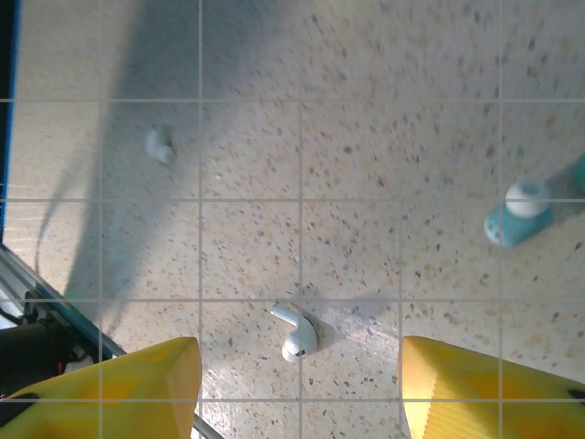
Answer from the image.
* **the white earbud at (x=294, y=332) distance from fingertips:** 9 centimeters
